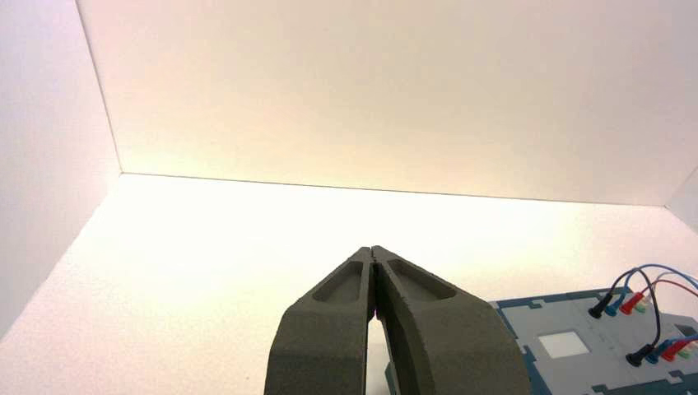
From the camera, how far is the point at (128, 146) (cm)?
57.3 centimeters

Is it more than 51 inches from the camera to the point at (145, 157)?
no

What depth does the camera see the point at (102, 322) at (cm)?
39.8 centimeters

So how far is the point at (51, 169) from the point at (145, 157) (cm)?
16.6 centimeters

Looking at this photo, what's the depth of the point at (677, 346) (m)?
0.360 meters

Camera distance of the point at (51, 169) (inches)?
16.8 inches

